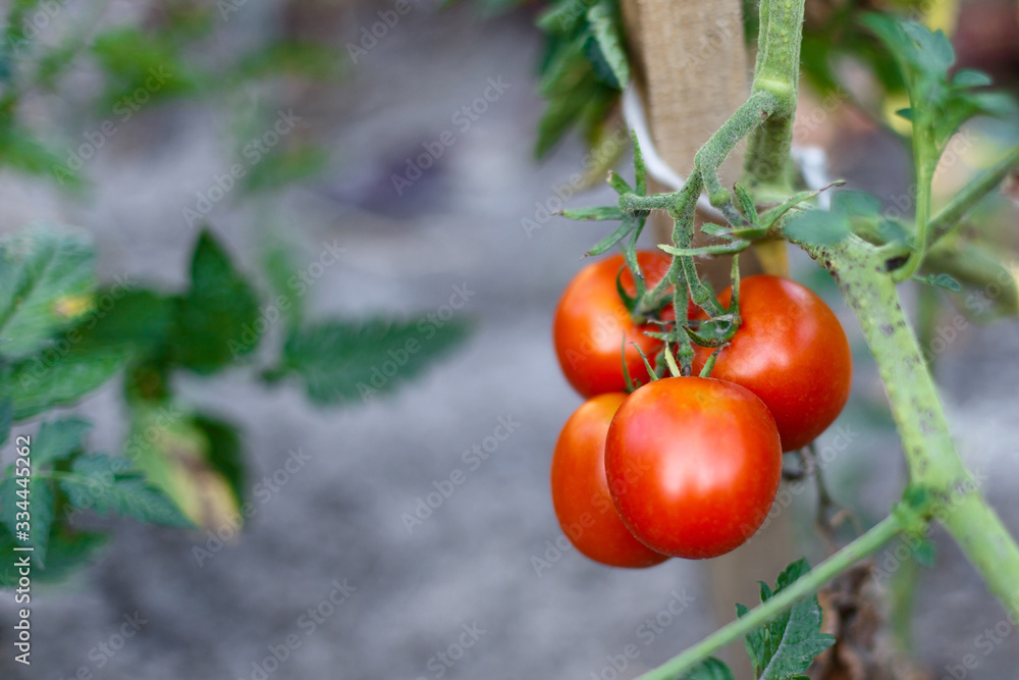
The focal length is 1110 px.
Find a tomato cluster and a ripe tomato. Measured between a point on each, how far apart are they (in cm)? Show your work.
Tomato cluster: pixel (686, 423), depth ≈ 36.4 cm
Ripe tomato: pixel (693, 465), depth ≈ 36.4 cm
Gap across the image ≈ 1.4 cm
Depth gap = 36.4 - 36.4 = 0.0 cm
Total distance = sqrt(gap across the image^2 + depth gap^2) = sqrt(1.4^2 + 0.0^2) = 1.4 cm
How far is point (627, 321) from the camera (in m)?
0.415
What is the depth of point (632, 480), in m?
0.373
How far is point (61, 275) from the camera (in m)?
0.527
